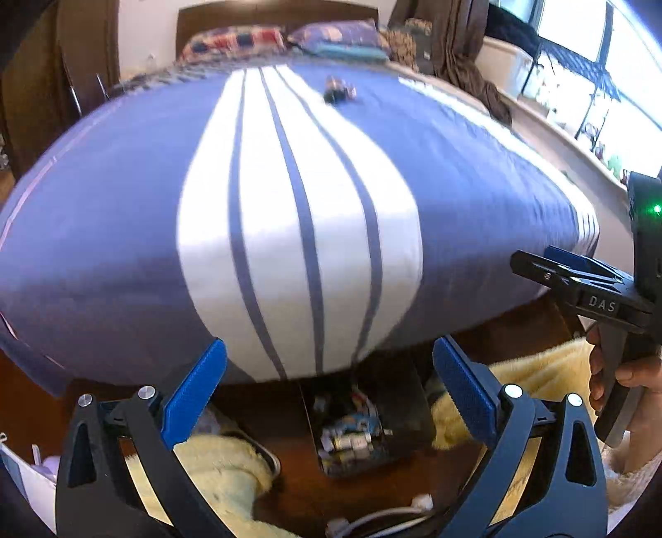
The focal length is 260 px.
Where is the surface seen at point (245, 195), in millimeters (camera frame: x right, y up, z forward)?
(-69, 57, 189)

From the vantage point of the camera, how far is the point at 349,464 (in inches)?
16.71

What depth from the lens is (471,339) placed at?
2.292 feet

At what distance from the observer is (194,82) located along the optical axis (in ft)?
1.818

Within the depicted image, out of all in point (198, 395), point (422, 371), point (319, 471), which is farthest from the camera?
point (422, 371)

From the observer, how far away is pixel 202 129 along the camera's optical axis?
0.903ft

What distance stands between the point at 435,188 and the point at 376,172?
6.2 cm

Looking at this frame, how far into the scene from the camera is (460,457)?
45.9cm

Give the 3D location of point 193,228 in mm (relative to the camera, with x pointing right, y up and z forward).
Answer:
(-105, 29, 170)

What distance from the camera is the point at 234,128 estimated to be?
27.6 cm

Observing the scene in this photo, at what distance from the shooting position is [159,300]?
0.557ft

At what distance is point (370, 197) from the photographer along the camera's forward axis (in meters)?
0.206

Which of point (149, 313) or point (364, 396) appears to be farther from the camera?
point (364, 396)

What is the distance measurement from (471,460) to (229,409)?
63.2 centimetres

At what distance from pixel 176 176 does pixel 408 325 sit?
1.027 feet

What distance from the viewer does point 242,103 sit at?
357mm

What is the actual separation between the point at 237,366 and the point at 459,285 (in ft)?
0.897

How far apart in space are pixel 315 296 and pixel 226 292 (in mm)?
72

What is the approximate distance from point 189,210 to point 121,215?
0.252 ft

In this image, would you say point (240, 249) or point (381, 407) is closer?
point (240, 249)

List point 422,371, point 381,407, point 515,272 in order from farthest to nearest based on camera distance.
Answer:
point 422,371 → point 381,407 → point 515,272

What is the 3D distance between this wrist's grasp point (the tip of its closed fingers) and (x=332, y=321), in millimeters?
109

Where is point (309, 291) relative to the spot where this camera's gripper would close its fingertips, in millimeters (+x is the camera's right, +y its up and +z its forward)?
(-18, 15, 72)

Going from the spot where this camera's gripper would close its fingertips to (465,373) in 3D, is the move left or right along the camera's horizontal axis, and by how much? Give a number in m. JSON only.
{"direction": "right", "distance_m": 0.048}

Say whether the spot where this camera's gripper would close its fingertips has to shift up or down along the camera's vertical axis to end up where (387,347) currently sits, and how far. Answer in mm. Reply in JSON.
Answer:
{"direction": "down", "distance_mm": 87}

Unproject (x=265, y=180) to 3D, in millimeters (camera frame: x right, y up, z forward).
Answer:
(-57, 73, 201)
